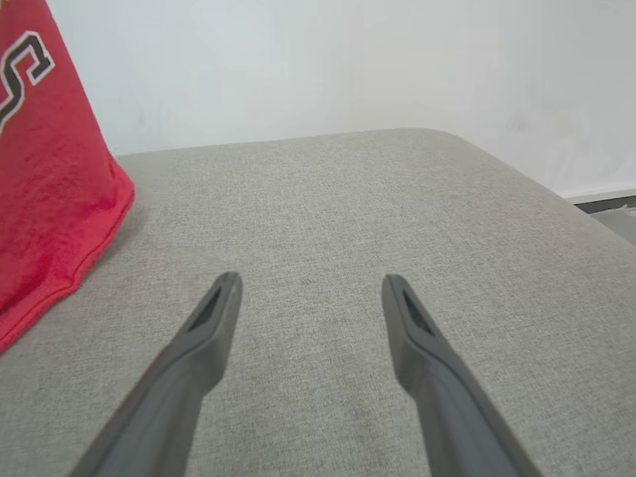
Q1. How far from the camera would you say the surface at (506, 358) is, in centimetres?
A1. 19.2 centimetres

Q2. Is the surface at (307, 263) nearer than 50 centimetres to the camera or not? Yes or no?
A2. Yes

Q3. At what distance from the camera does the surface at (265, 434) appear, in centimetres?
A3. 15.9 centimetres

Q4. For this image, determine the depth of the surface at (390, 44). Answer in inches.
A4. 23.3 inches

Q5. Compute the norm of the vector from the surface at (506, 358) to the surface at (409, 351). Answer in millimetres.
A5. 140 millimetres

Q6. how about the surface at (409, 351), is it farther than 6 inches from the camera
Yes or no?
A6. No

